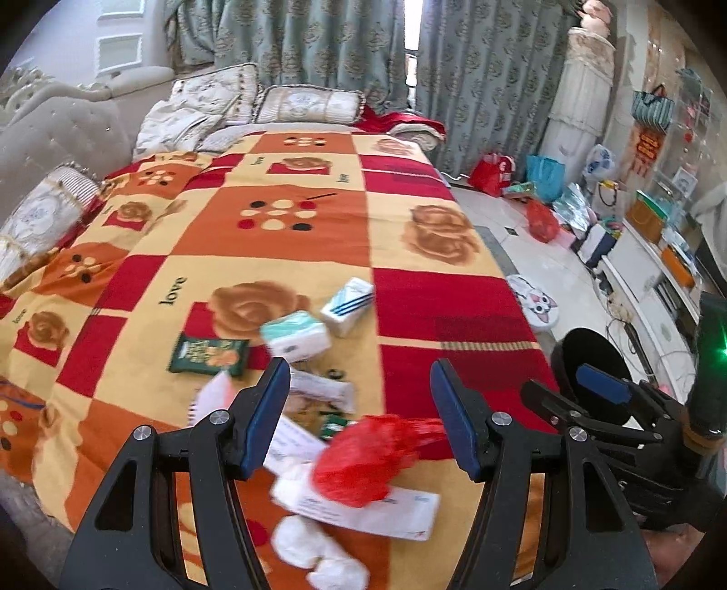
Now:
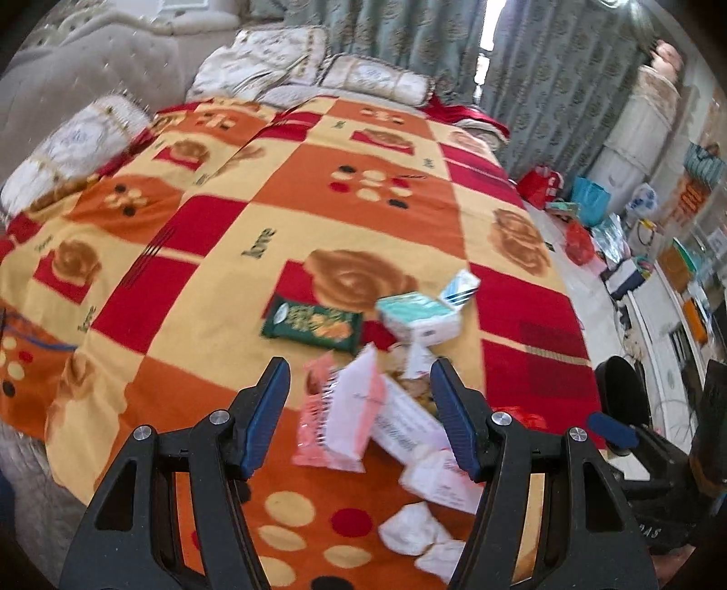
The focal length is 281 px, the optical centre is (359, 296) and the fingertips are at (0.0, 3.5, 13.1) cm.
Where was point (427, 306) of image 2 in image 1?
[298, 323]
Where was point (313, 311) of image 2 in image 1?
[208, 344]
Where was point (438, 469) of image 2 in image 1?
[302, 482]
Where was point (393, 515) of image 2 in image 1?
[276, 526]
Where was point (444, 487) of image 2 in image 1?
[310, 500]
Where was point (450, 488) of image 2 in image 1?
[318, 502]
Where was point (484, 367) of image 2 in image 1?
[382, 374]
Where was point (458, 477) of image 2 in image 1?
[328, 490]
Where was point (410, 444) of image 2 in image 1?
[282, 457]
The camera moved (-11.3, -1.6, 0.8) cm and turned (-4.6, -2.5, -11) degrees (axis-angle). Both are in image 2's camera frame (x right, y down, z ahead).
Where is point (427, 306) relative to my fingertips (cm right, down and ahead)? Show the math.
Same point in image 1: (298, 323)
Lens distortion: small
Corrected for the turn = (298, 323) rotated by (4.6, 2.5, 11) degrees = (309, 290)
Disparity in x = 309 − 427 = -118 px
Pixels from centre = 309 − 359 = -50 px
Depth = (focal length × move right − pixels from centre × move ahead) / disparity = (281 × (-11.3) − (-50) × 0.8) / (-118) = (-3175.3 − (-40)) / (-118) = -3135.3 / (-118) = 26.6 cm
Right of the camera = (x − centre x) × depth / focal length = (427 − 359) × 26.6 / 281 = 6.4 cm
Down from the camera = (y − centre y) × depth / focal length = (306 − 296) × 26.6 / 281 = 0.9 cm
From the fingertips = (right, down, depth) − fingertips = (6.4, 0.9, 26.6) − (0.0, 3.5, 13.1) = (6.4, -2.6, 13.5) cm
Would closing now pinch that exact spot? no
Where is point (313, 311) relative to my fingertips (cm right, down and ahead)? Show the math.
Same point in image 1: (208, 344)
Lens distortion: too large to triangulate
Depth ≈ 27.2 cm
Right of the camera = (x − centre x) × depth / focal length = (313 − 359) × 27.2 / 281 = -4.5 cm
Down from the camera = (y − centre y) × depth / focal length = (311 − 296) × 27.2 / 281 = 1.5 cm
From the fingertips = (right, down, depth) − fingertips = (-4.5, 1.5, 27.2) − (0.0, 3.5, 13.1) = (-4.5, -2.0, 14.1) cm
Would closing now pinch that exact spot? no
